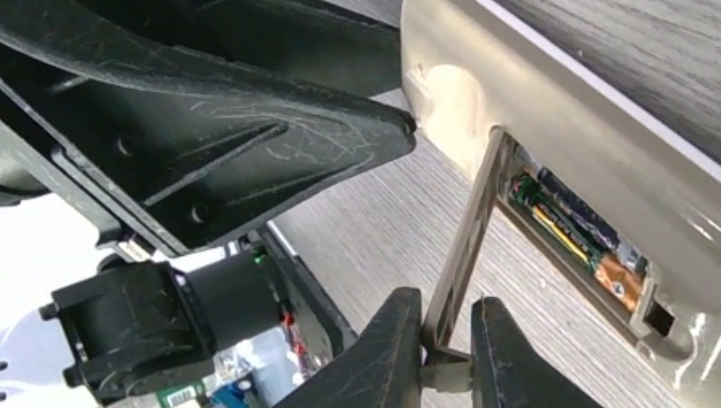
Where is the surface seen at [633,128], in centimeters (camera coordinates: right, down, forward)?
(5.5, -1.5, 13.4)

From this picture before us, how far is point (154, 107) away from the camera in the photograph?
20.2 cm

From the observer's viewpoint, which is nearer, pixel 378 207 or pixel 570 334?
pixel 570 334

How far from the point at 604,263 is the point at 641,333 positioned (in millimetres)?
16

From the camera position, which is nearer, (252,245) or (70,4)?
(70,4)

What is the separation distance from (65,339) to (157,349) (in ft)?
0.183

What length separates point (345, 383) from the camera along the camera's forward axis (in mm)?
90

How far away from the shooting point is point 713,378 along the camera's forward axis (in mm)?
125

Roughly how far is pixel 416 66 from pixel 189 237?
0.088 meters

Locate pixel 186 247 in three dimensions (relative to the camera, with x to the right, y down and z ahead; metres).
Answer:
(-0.051, 0.013, 0.220)

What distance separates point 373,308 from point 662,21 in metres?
0.267

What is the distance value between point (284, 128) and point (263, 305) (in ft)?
1.088

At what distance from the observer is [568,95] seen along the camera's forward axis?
0.144m

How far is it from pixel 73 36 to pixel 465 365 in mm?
126

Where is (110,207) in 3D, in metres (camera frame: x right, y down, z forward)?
(-0.071, 0.001, 0.215)

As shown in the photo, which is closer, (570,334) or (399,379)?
(399,379)

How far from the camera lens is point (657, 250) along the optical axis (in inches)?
4.96

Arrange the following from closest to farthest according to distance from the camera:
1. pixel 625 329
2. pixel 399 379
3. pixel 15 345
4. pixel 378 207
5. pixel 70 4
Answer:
pixel 399 379 < pixel 625 329 < pixel 70 4 < pixel 378 207 < pixel 15 345

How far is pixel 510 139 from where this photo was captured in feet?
0.524

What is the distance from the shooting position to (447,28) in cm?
17.4

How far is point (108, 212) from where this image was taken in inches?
8.63

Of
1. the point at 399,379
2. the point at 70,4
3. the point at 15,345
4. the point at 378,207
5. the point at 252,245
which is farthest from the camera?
the point at 252,245

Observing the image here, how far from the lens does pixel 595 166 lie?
0.136 metres
